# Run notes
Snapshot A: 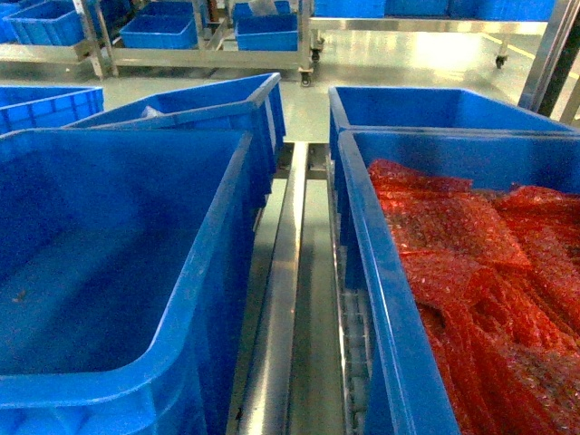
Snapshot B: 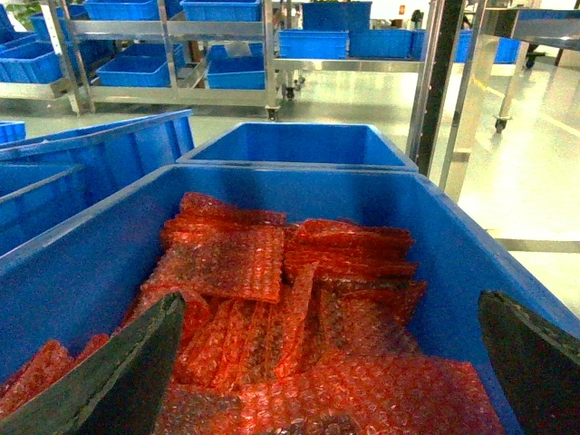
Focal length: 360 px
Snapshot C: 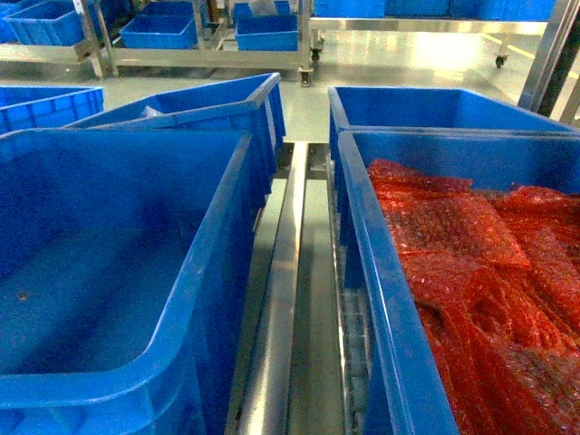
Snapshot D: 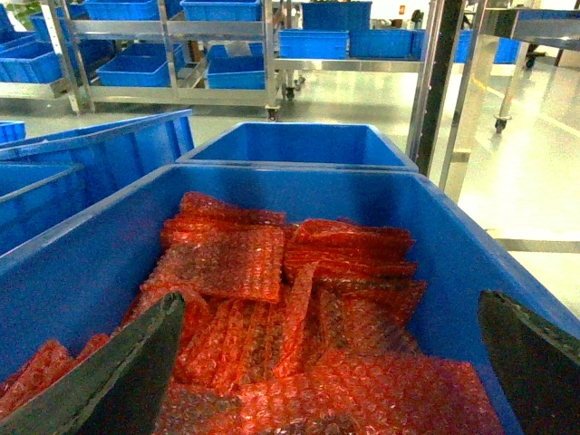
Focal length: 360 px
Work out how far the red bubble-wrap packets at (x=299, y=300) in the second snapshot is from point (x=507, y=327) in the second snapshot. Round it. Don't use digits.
twenty-five centimetres

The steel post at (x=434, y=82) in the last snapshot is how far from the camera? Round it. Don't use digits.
seventy centimetres

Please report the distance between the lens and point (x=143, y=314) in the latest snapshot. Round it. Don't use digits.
nine centimetres

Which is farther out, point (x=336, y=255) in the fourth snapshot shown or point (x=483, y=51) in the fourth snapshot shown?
point (x=483, y=51) in the fourth snapshot shown

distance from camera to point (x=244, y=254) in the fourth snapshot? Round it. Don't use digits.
thirty-nine centimetres

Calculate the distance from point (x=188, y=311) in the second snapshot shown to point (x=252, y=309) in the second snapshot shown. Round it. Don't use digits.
six centimetres

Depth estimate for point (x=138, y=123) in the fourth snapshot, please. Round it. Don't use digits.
sixty-nine centimetres

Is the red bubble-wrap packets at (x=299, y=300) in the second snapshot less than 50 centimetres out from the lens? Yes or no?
yes

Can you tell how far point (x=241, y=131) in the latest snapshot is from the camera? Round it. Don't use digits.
eighty-nine centimetres

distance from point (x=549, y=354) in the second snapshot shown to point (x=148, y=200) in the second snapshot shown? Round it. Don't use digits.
forty-one centimetres

